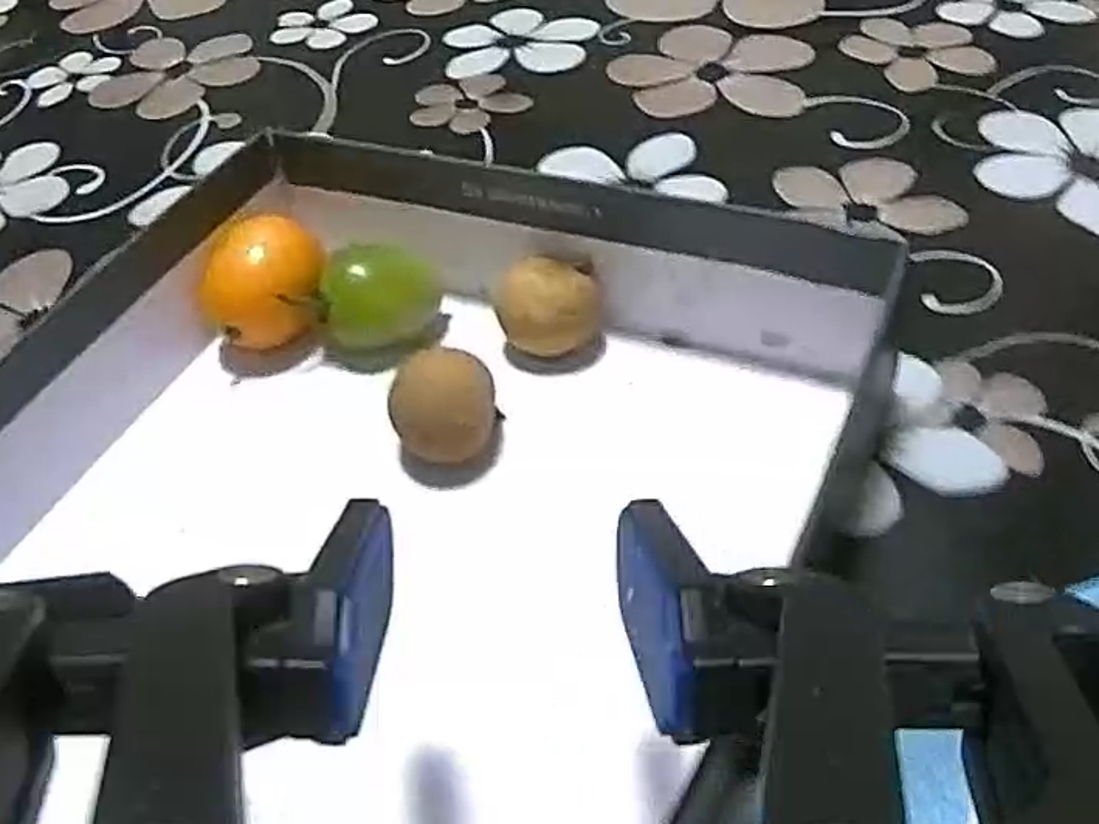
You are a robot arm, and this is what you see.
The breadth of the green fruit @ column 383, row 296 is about 0.029 m.
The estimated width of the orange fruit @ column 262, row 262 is 0.030 m.
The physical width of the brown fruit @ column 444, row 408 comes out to 0.023 m.
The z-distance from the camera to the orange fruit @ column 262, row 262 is 0.283 m.
